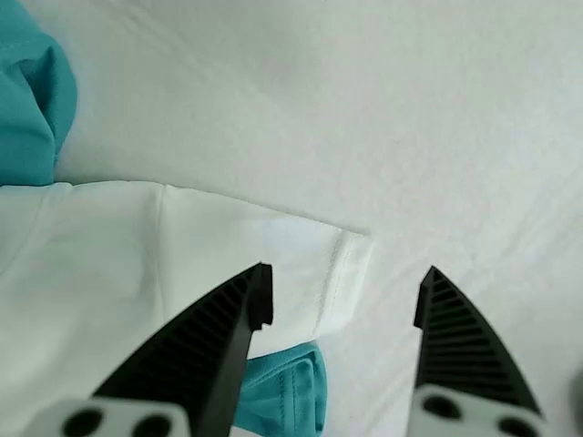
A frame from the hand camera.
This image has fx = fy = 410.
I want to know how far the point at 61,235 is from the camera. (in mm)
177 millimetres.
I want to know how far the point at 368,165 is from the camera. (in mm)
200 millimetres.
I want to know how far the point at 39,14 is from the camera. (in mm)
187 millimetres.
